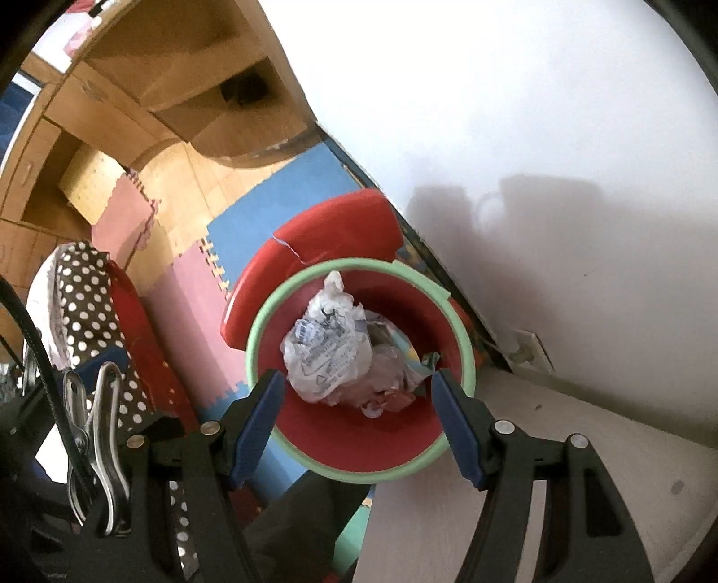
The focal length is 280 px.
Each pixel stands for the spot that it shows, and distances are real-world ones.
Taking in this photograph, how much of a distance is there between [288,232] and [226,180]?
2.692ft

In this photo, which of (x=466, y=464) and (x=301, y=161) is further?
(x=301, y=161)

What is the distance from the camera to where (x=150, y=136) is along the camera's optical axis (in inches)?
33.70

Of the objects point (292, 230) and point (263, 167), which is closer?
point (292, 230)

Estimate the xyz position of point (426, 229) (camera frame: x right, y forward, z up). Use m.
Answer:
(0.146, 0.562, 0.151)

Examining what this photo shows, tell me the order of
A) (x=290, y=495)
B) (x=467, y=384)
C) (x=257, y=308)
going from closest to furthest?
(x=467, y=384), (x=257, y=308), (x=290, y=495)

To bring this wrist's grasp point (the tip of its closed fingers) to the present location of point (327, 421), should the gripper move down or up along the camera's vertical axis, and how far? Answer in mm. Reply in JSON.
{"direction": "down", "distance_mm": 139}

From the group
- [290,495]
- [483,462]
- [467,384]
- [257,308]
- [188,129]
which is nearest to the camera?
[483,462]

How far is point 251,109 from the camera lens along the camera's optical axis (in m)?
0.772

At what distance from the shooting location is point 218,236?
867 mm

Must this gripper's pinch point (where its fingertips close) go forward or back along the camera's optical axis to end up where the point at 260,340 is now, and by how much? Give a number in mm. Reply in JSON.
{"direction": "forward", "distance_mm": 167}

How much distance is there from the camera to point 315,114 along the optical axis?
66.8cm

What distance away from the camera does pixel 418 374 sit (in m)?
0.359

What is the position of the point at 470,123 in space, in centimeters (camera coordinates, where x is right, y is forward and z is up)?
(10.7, 20.6, 16.8)

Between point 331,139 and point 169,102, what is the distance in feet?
1.647

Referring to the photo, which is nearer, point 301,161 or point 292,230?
point 292,230

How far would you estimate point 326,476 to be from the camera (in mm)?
244

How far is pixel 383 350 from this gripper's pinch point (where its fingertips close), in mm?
231

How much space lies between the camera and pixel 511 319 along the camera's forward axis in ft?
1.386

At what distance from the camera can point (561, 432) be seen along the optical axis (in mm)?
239

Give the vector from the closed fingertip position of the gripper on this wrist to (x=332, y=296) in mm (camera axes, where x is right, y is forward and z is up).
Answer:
(-29, 182, 41)

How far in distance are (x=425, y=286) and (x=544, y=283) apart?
14.9cm

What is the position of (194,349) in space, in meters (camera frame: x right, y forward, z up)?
(-0.579, 0.845, -0.172)

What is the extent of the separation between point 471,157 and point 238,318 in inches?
12.96

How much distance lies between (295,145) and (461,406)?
91.3 centimetres

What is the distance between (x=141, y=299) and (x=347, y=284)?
109.2cm

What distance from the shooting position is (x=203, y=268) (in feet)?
2.847
